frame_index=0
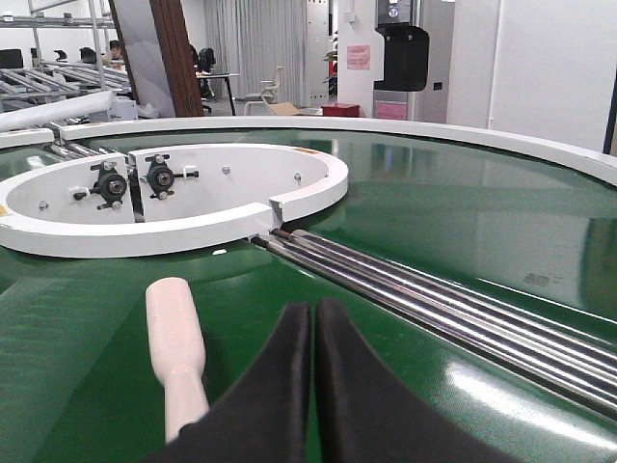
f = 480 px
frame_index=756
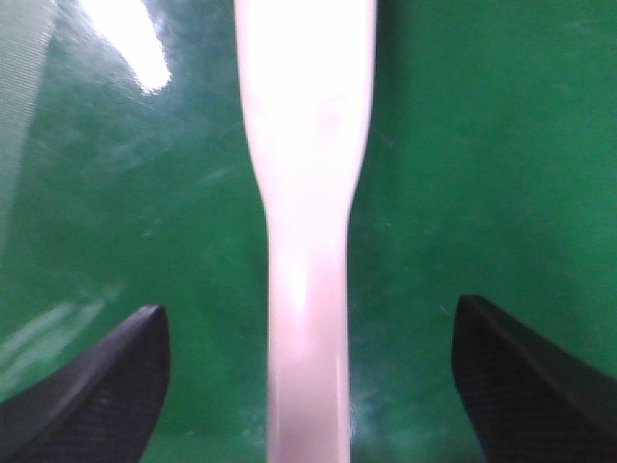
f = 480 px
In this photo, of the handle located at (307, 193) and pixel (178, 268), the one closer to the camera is the handle located at (307, 193).
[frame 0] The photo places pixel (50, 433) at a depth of 0.339 m.
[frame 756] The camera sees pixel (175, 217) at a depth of 0.201 m.
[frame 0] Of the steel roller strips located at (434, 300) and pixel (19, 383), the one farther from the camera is the steel roller strips located at (434, 300).
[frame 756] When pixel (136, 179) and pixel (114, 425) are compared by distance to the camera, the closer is pixel (114, 425).
